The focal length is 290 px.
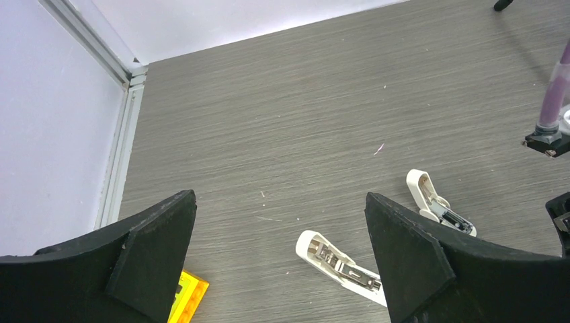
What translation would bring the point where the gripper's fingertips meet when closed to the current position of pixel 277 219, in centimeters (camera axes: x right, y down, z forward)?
(-0.8, 6.3, 26.4)

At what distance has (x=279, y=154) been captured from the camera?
464mm

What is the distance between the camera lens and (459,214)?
0.368 m

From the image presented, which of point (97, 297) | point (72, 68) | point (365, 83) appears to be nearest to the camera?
point (97, 297)

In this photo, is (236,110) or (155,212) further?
(236,110)

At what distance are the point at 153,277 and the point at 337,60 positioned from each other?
51.5cm

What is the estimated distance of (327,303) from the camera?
1.145 ft

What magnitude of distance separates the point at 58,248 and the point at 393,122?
0.449 meters

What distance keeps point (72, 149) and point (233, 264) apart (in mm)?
368

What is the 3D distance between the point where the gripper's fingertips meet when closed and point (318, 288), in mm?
255

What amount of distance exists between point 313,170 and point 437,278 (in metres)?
0.361

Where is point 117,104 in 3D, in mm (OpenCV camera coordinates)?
(-374, -129, 643)

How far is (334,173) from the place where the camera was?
429 mm

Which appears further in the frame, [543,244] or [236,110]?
[236,110]

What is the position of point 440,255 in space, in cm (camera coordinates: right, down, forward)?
(4.2, 2.5, 7.8)

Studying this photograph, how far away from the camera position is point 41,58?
18.86 inches

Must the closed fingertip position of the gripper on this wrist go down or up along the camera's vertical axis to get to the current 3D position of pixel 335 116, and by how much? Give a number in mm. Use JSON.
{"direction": "up", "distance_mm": 94}

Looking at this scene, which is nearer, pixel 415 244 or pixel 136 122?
pixel 415 244

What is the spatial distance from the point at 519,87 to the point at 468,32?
140 millimetres

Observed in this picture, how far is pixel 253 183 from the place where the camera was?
44.9 centimetres

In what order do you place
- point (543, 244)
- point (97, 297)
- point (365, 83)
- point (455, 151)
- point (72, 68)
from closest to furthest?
point (97, 297) → point (543, 244) → point (455, 151) → point (365, 83) → point (72, 68)

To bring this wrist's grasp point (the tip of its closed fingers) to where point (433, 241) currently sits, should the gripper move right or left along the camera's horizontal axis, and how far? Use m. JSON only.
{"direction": "right", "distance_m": 0.045}

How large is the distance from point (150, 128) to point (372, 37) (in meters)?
0.455

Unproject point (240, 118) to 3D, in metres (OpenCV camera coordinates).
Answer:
(-0.080, -0.079, 0.518)

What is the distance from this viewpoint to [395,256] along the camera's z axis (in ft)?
0.356

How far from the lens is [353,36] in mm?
561

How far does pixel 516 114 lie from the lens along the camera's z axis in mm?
418
